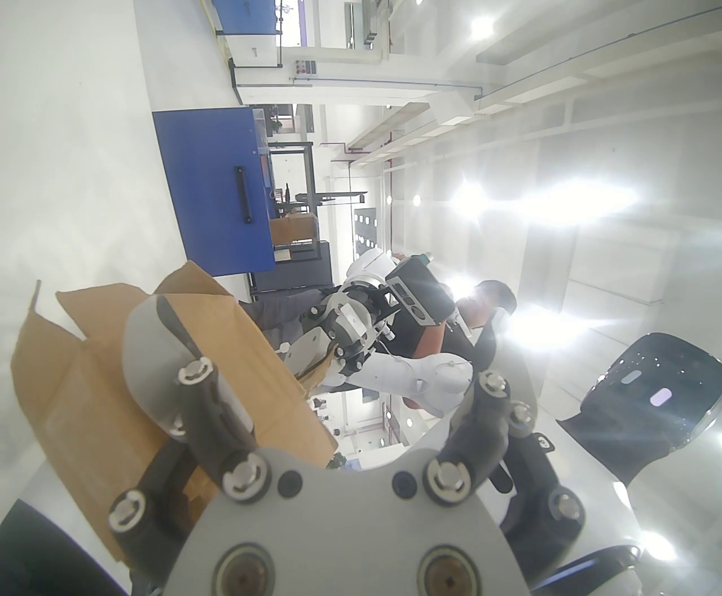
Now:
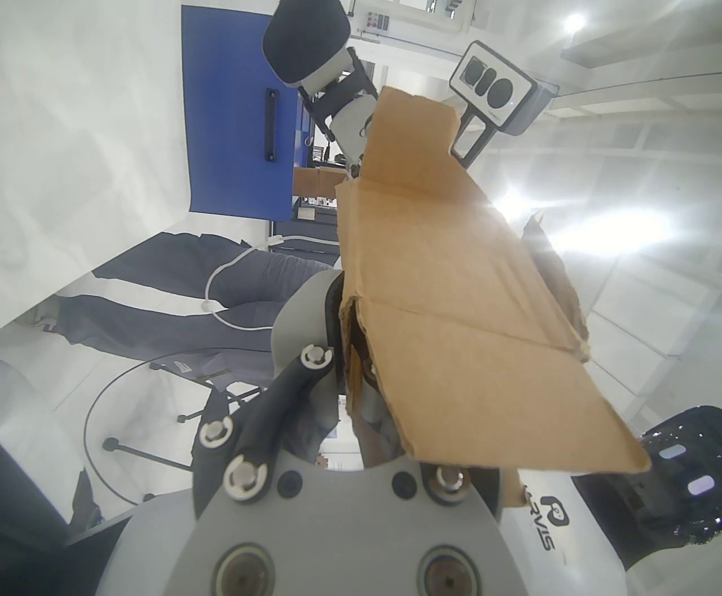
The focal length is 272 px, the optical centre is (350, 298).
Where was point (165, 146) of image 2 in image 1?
[165, 234]
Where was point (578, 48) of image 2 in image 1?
[489, 50]
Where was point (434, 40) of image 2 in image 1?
[360, 73]
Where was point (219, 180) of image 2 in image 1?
[208, 248]
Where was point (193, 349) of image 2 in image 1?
hidden
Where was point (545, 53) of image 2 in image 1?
[462, 62]
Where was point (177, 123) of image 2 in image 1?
[169, 212]
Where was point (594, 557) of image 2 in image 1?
[585, 472]
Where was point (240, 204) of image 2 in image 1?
[229, 264]
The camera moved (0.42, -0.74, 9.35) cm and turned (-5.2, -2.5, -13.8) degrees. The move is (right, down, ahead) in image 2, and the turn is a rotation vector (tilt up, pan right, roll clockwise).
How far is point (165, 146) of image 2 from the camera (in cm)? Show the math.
Same point in image 1: (165, 234)
Lens distortion: too large to triangulate
Estimated depth ≈ 41.5 cm
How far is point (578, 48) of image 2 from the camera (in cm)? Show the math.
Same point in image 1: (489, 50)
Lens distortion: too large to triangulate
Estimated depth ≈ 390.4 cm
